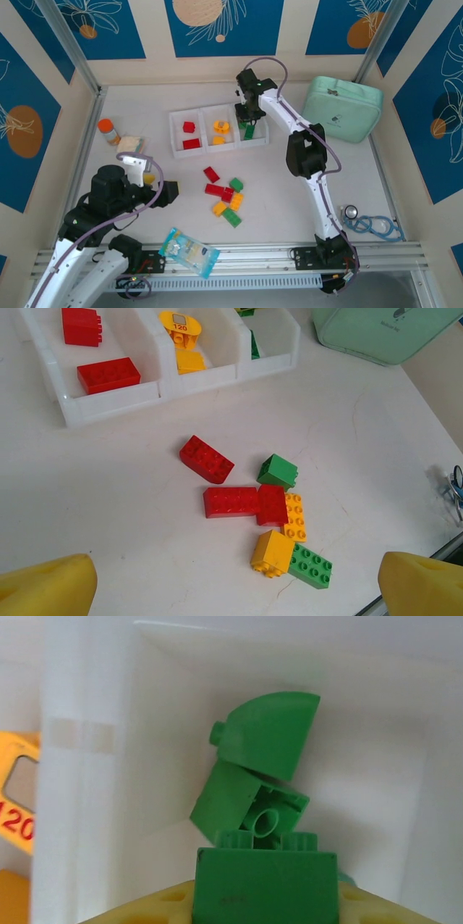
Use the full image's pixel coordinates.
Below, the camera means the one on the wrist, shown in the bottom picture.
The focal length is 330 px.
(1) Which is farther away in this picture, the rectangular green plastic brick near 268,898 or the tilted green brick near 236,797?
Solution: The tilted green brick is the farther one.
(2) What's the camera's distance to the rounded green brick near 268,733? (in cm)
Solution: It's 11.4 centimetres away.
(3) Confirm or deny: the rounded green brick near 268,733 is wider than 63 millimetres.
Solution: No.
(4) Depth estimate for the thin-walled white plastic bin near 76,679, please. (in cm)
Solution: About 7.2 centimetres from the camera.
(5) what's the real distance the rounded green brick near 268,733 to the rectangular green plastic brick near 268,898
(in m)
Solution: Somewhere around 0.061 metres.
